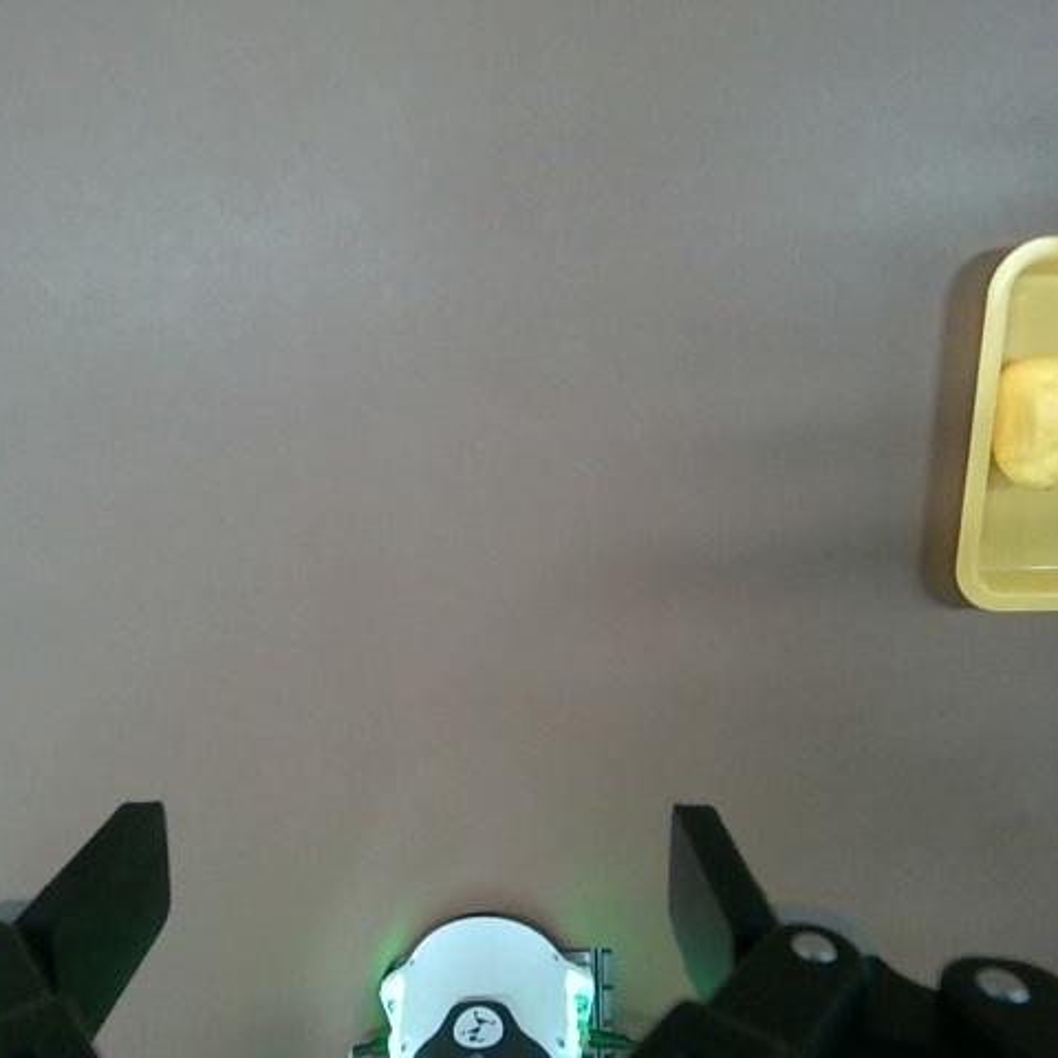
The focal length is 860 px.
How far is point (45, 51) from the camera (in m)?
0.587
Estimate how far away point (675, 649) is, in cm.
66.3
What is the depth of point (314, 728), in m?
0.696
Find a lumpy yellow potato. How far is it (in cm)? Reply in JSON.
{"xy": [1048, 395], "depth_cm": 57.2}
